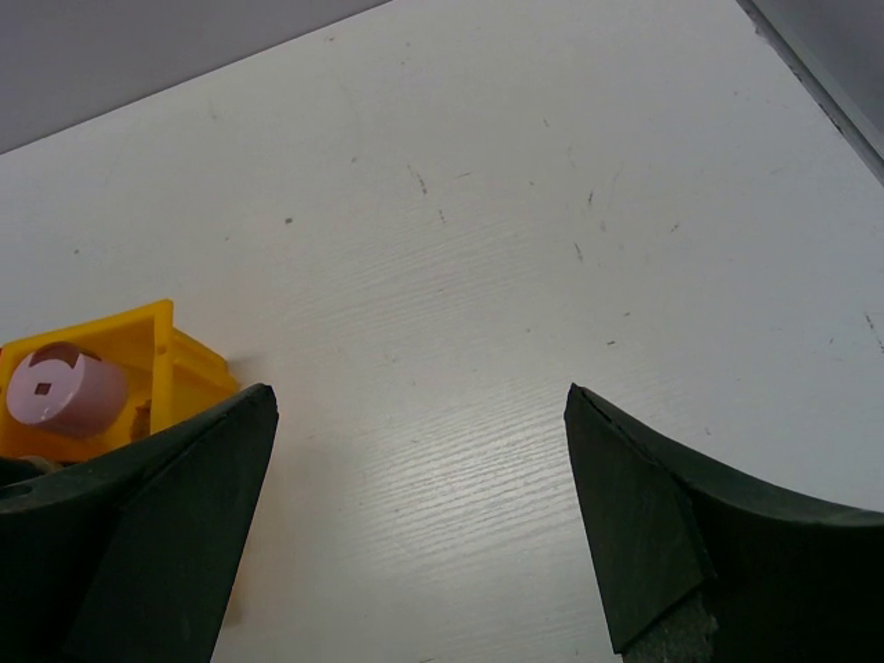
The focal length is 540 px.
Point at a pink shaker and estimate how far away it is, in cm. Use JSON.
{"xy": [65, 392], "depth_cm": 27.7}
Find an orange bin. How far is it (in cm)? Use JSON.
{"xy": [176, 379], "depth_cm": 31.6}
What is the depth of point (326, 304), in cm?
39.5
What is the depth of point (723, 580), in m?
0.066
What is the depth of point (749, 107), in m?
0.379
